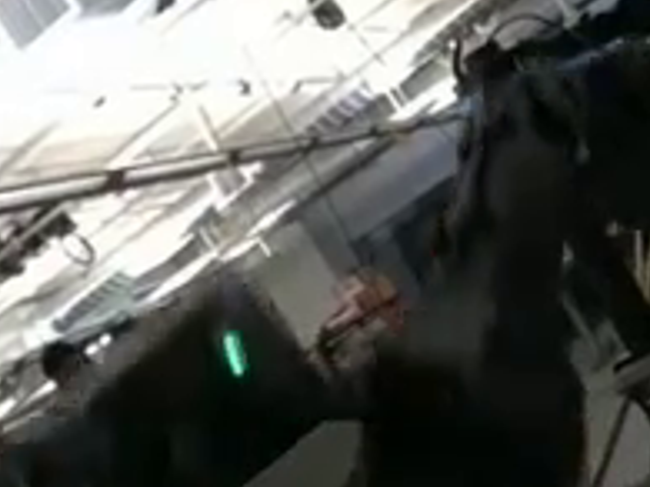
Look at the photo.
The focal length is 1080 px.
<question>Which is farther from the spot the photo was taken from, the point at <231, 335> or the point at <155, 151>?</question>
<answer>the point at <155, 151></answer>
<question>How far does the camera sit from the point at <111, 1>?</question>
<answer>4.06 m</answer>
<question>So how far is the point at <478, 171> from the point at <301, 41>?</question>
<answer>5.07 m</answer>
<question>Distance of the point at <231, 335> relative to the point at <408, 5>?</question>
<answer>5.29 m</answer>
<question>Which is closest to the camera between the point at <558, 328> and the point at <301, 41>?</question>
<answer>the point at <558, 328></answer>
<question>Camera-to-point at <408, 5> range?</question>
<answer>5.42 m</answer>
